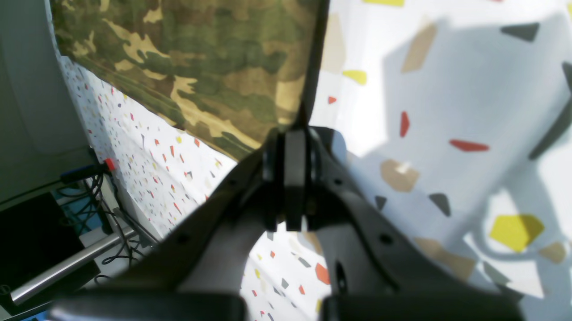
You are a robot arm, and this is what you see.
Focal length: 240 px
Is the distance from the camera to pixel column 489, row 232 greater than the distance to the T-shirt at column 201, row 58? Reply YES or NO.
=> NO
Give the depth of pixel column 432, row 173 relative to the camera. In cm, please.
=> 9.0 cm
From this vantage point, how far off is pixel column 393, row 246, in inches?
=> 2.4 in
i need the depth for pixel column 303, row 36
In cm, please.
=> 9.8 cm
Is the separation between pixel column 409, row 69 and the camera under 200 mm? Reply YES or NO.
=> YES
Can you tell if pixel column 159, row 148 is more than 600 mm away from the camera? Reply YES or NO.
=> NO
